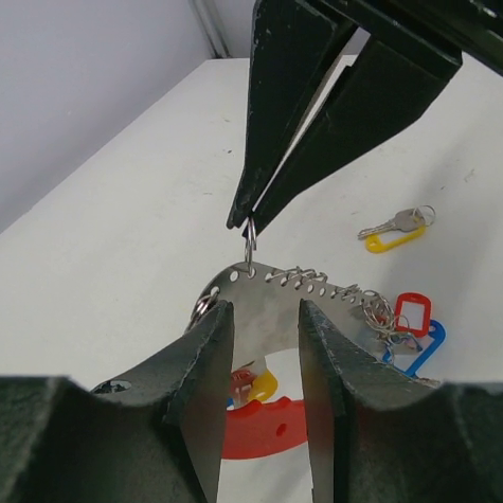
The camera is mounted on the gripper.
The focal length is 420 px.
<question>Knock the yellow tag @ (265,385) into the red tag @ (413,318): which way does the red tag @ (413,318) go on camera, left or right?</question>
<answer>right</answer>
<question>Putting the red tag @ (413,318) into the spot the yellow tag @ (265,385) currently occupies means moving it which way in the image, left or right?</question>
<answer>left</answer>
